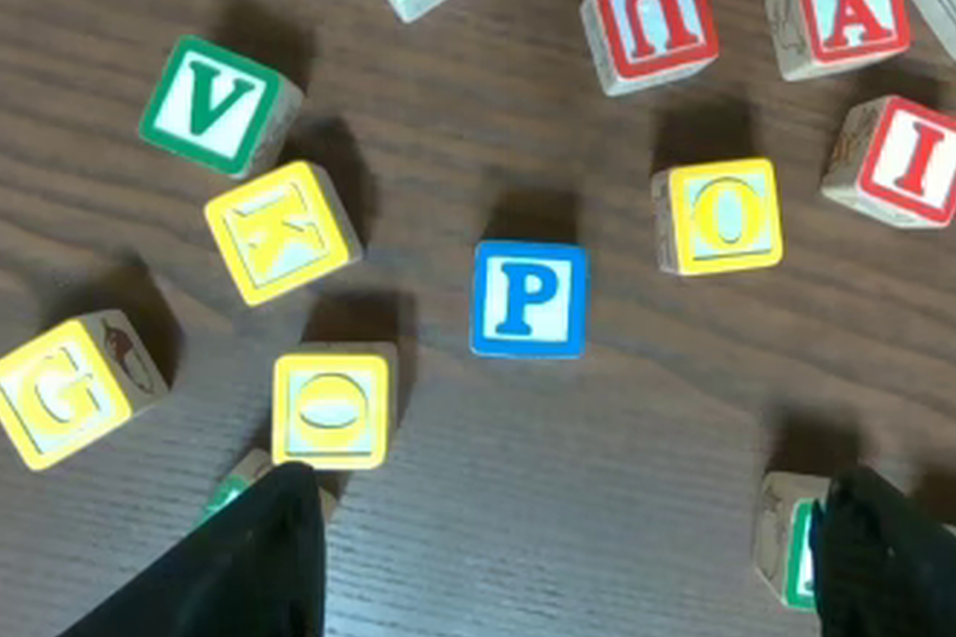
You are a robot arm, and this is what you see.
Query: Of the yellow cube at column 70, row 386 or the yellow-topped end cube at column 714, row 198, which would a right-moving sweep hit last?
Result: the yellow-topped end cube
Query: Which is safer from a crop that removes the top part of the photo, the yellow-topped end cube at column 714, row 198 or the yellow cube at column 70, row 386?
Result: the yellow cube
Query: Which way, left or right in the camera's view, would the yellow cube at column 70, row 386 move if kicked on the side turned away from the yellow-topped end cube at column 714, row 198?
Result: right
